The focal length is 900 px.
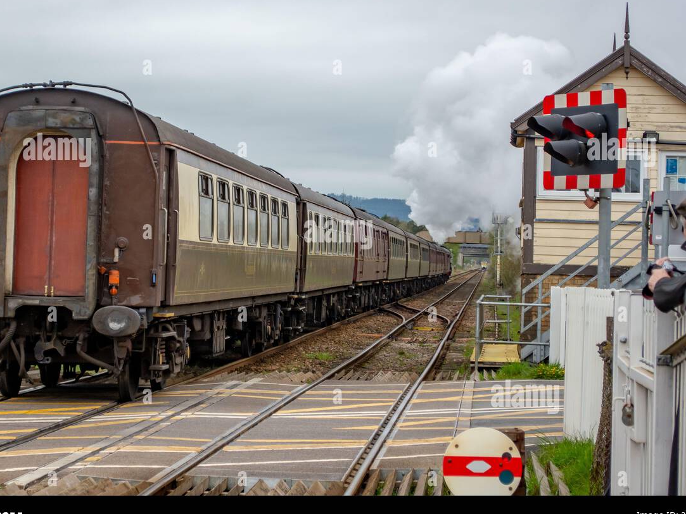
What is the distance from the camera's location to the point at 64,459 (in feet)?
24.6

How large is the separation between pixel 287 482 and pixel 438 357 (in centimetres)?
1012

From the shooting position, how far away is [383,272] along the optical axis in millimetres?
34006

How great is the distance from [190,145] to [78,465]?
5.51 m

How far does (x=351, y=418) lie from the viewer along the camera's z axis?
10210 millimetres

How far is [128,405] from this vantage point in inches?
422

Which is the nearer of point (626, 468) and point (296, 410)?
point (626, 468)

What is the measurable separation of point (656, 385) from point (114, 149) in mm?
7888

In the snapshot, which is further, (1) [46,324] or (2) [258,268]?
(2) [258,268]

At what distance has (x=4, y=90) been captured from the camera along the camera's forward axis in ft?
35.4

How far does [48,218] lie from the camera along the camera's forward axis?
10781 millimetres

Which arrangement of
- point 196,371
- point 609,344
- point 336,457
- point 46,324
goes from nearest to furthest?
1. point 609,344
2. point 336,457
3. point 46,324
4. point 196,371

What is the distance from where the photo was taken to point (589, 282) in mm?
14981

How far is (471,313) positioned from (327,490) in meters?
27.2

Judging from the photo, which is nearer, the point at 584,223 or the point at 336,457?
the point at 336,457

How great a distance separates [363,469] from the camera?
7425 mm

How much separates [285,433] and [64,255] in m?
3.63

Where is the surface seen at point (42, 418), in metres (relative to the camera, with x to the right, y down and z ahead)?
(-3.22, 1.73, 9.63)

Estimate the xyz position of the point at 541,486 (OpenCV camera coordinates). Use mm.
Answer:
(1484, 1714, 6741)

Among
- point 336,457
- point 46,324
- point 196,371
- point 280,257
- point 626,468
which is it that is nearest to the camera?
point 626,468

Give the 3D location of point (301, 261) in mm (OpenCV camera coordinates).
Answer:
(-912, 90, 19698)

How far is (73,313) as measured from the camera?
33.9 ft

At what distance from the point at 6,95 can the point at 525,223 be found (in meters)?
11.3
